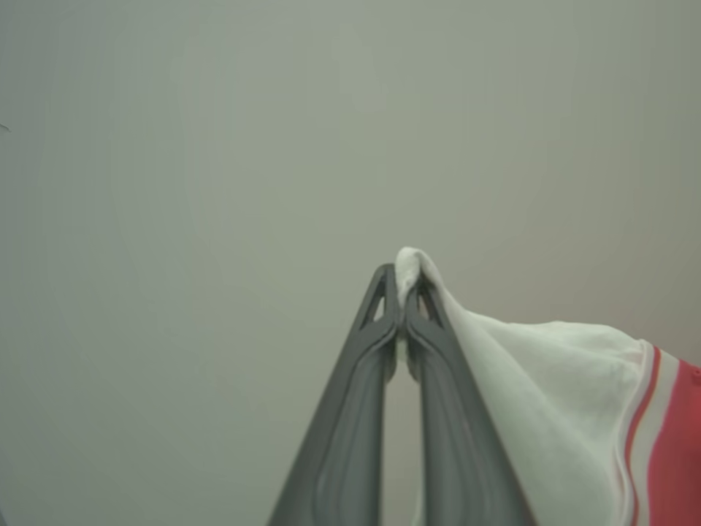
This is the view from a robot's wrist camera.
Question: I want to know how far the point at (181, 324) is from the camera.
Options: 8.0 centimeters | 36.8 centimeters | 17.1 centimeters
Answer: 36.8 centimeters

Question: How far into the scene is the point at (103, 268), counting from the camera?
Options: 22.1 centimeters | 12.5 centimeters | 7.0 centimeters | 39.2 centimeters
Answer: 39.2 centimeters

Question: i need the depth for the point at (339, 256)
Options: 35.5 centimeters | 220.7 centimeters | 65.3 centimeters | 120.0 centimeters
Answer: 35.5 centimeters

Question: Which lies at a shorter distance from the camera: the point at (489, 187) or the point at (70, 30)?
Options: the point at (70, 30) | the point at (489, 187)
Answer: the point at (489, 187)

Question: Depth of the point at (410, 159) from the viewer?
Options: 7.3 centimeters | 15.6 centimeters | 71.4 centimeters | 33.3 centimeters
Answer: 33.3 centimeters

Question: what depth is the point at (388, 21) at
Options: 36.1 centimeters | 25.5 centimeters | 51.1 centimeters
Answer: 36.1 centimeters

